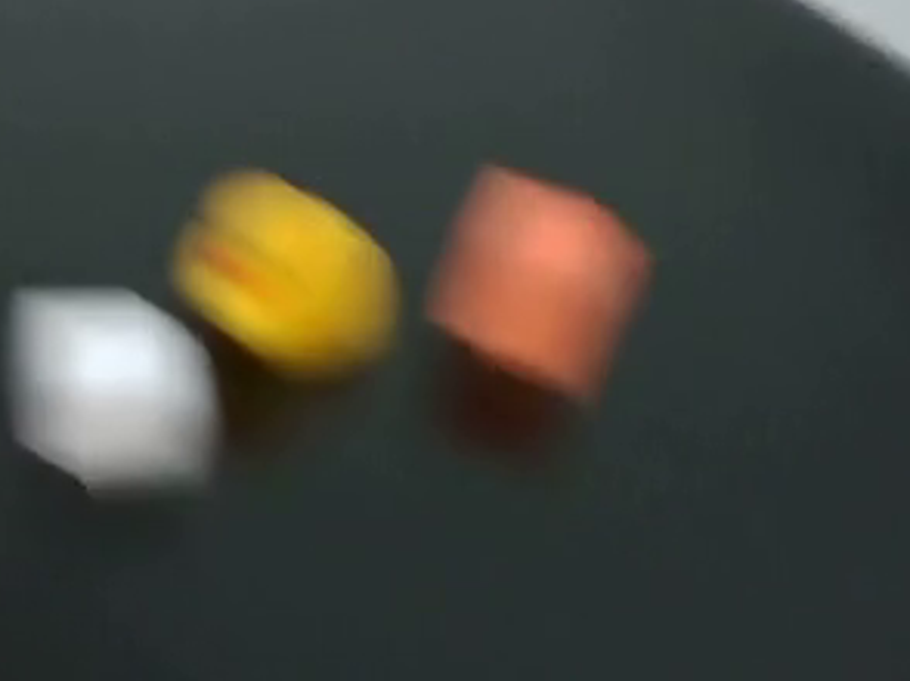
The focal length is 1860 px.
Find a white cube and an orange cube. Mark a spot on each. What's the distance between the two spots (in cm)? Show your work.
White cube: pixel (109, 376), depth ≈ 43.5 cm
Orange cube: pixel (543, 273), depth ≈ 48.4 cm
Offset across the image ≈ 10.9 cm
Depth offset = 48.4 − 43.5 = 4.9 cm
Total distance = √(offset across the image² + depth offset²) = √(10.9² + 4.9²) = 12.0 cm
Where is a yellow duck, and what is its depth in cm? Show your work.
Position in the image: (283, 273)
Edges: (245, 345), (336, 208)
Span in pixels = √((336 − 245)² + (345 − 208)²) = 164 px
Actual span ≈ 4.3 cm
Distance = focal length × actual span ÷ span in pixels = 1860 × 4.3 ÷ 164 = 48.8 cm
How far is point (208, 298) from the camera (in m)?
0.48
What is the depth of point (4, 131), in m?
0.54
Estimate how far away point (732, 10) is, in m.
0.66
